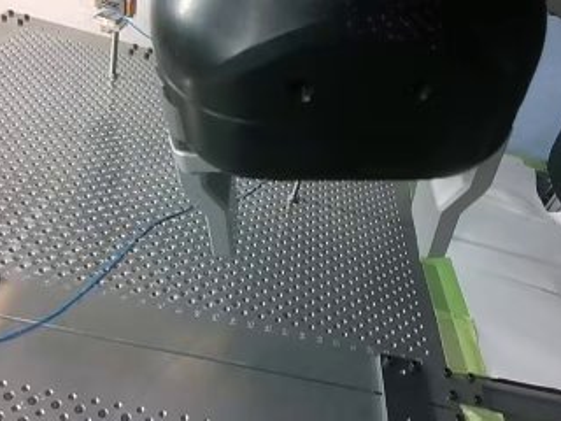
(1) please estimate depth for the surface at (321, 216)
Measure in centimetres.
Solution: Depth: 78.3 cm.
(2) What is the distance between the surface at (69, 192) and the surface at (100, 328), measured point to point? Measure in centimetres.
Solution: Approximately 22.6 cm.
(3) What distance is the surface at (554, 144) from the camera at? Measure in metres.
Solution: I'd estimate 1.166 m.
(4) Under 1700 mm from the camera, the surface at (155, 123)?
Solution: Yes.
